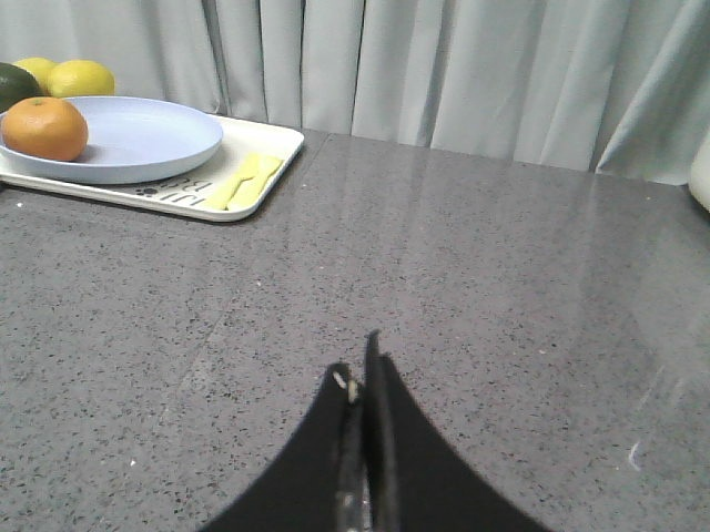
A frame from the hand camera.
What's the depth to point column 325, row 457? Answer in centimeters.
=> Approximately 7.8 centimeters
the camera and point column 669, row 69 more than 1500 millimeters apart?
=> No
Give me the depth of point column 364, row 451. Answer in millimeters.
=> Approximately 99 millimeters
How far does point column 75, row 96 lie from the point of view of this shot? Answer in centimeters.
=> Approximately 65.9 centimeters
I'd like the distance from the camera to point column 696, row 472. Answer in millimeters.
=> Approximately 307 millimeters
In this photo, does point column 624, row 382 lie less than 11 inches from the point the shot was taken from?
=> No
